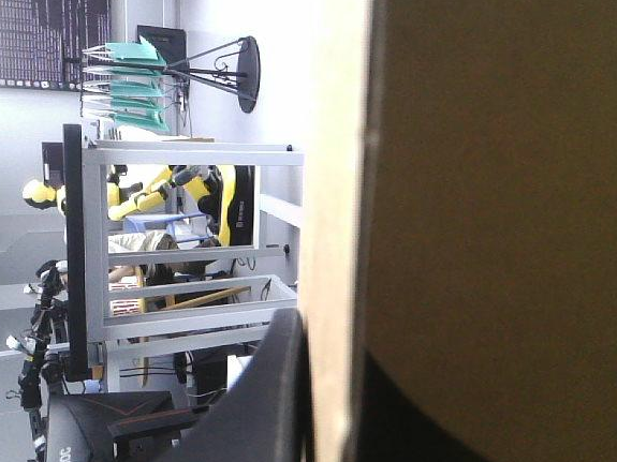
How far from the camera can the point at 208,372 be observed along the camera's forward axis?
7.208 ft

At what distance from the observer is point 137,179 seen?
352.4 cm

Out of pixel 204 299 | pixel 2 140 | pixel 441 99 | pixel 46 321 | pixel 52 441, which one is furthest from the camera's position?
pixel 2 140

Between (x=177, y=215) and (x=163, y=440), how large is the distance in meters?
2.411

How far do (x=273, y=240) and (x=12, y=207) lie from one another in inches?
121.50

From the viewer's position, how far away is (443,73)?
0.080 m

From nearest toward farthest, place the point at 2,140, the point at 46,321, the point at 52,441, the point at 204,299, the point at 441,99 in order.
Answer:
1. the point at 441,99
2. the point at 52,441
3. the point at 46,321
4. the point at 204,299
5. the point at 2,140

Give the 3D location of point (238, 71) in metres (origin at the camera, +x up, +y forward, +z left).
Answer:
(1.118, 3.660, 0.487)

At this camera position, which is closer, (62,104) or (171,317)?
(171,317)

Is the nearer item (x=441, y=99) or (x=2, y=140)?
(x=441, y=99)

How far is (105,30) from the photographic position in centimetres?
505.5

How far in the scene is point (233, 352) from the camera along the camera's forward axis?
2.154m

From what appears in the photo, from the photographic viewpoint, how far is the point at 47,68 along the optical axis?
4972mm

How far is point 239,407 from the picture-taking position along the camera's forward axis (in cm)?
7.9

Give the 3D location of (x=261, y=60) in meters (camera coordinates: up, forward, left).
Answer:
(1.070, 3.279, 0.295)

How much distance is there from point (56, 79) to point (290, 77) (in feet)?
10.525

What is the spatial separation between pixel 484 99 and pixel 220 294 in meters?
2.908

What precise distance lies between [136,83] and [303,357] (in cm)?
365.1

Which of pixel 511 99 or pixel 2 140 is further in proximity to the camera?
pixel 2 140

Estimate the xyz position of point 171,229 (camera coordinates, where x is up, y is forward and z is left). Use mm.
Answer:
(8, 3689, 955)

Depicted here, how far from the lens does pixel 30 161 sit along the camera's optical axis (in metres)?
4.958

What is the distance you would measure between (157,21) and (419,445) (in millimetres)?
5663

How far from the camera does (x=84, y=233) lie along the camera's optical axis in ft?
5.334
